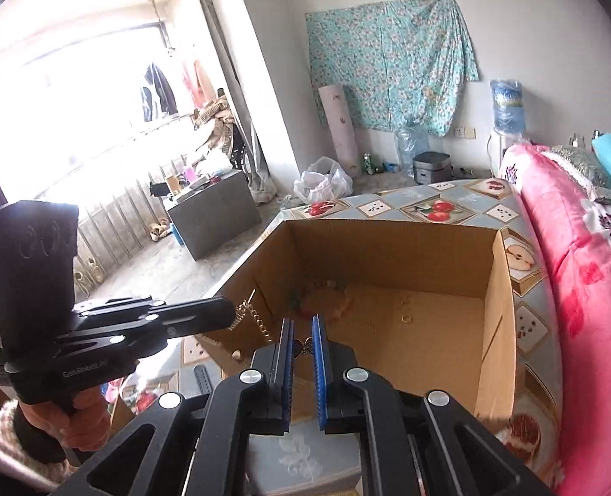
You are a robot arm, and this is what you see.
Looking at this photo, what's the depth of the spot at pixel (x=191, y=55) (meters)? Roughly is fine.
1.90 m
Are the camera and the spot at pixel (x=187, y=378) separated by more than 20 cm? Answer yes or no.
yes
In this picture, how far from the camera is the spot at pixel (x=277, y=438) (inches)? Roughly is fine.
9 in
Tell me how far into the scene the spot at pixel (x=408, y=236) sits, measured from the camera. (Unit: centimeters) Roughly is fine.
31 cm
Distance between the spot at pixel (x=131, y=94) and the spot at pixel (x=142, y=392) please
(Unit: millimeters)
2629 mm
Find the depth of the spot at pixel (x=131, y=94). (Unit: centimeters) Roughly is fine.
177 cm
